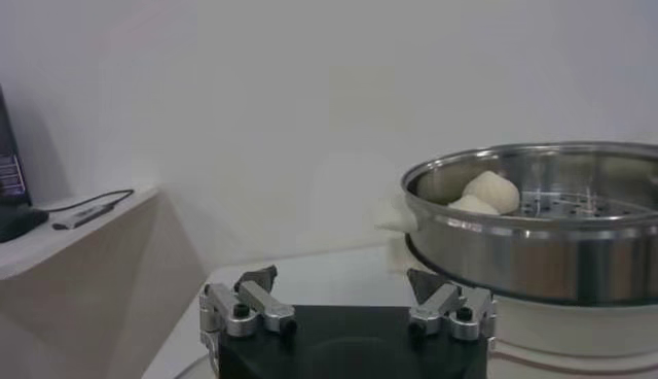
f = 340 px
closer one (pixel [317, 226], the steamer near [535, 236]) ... the steamer near [535, 236]
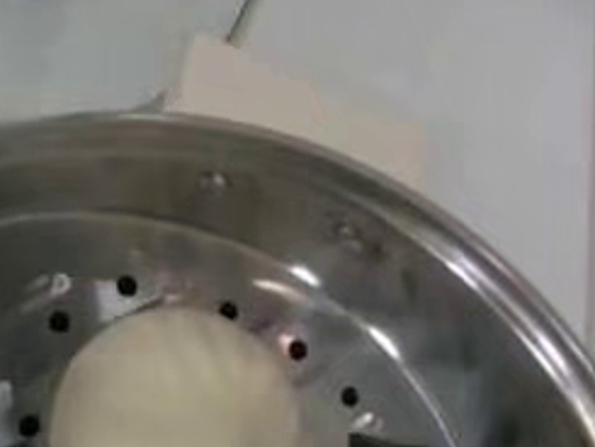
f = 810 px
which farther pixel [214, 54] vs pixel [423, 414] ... pixel [423, 414]
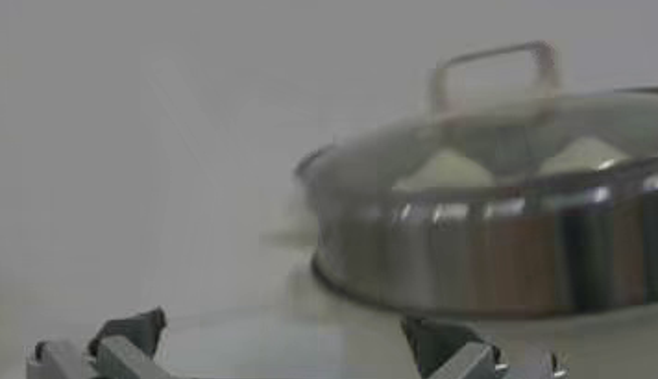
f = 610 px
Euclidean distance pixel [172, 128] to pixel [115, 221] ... 134 mm
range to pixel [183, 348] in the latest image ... 554 mm
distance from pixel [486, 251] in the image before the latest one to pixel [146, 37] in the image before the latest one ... 258 mm
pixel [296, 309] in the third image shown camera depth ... 618 mm
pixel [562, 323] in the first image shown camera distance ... 271 mm
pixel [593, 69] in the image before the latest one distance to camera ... 539 mm
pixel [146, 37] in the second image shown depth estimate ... 425 mm
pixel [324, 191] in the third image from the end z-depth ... 687 mm
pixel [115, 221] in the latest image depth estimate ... 722 mm
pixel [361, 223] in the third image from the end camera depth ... 701 mm
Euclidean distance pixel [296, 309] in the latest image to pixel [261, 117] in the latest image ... 234 mm
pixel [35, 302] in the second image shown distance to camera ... 230 mm
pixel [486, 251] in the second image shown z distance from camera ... 229 mm
